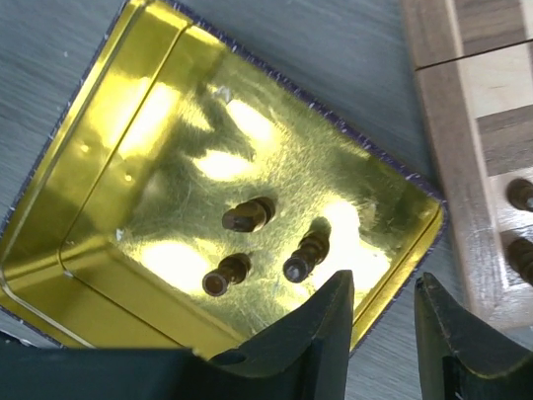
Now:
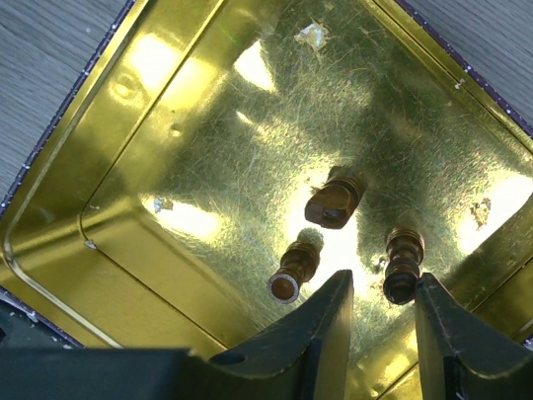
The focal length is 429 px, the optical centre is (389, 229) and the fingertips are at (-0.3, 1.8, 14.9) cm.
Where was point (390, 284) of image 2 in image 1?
[286, 268]
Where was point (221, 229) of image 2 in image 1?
[170, 248]
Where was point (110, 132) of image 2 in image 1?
[76, 182]
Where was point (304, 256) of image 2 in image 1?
[235, 261]
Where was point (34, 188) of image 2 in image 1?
[19, 226]
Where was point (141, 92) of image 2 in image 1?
[100, 149]
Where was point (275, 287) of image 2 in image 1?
[208, 284]
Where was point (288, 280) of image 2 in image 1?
[219, 278]
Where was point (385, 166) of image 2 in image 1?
[290, 184]
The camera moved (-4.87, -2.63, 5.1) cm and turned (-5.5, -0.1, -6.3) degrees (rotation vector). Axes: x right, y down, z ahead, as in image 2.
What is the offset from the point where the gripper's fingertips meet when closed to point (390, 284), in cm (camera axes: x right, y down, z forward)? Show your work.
In image 1: (286, 268)
Lens distortion: small
Corrected for the turn = (286, 268) rotated by (5.5, 0.1, 6.3) degrees = (286, 215)
Shift in x = 286 - 390 = -104 px
Pixels from centre = 286 - 389 = -103 px
Depth = (focal length * move right - pixels from centre * move ahead) / shift = (429 * (-4.87) - (-103) * 5.1) / (-104) = (-2089.23 - (-525.3)) / (-104) = -1563.93 / (-104) = 15.0 cm
Right of the camera = (x - centre x) * depth / focal length = (390 - 389) * 15.0 / 429 = 0.0 cm
Down from the camera = (y - centre y) * depth / focal length = (284 - 229) * 15.0 / 429 = 1.9 cm
Offset = (right, down, depth) - fingertips = (0.0, 1.9, 15.0) - (-0.3, 1.8, 14.9) = (0.3, 0.1, 0.1) cm
Between the fingers? yes
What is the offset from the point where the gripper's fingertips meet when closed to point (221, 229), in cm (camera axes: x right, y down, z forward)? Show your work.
In image 1: (170, 248)
Lens distortion: small
Corrected for the turn = (170, 248) rotated by (5.5, 0.1, 6.3) degrees = (172, 183)
Shift in x = 172 - 221 = -49 px
Pixels from centre = 172 - 389 = -217 px
Depth = (focal length * move right - pixels from centre * move ahead) / shift = (429 * (-4.87) - (-217) * 5.1) / (-49) = (-2089.23 - (-1106.7)) / (-49) = -982.53 / (-49) = 20.1 cm
Right of the camera = (x - centre x) * depth / focal length = (221 - 389) * 20.1 / 429 = -7.9 cm
Down from the camera = (y - centre y) * depth / focal length = (229 - 229) * 20.1 / 429 = 0.0 cm
Offset = (right, down, depth) - fingertips = (-7.9, 0.0, 20.1) - (-0.3, 1.8, 14.9) = (-7.6, -1.8, 5.2) cm
Between the fingers? no
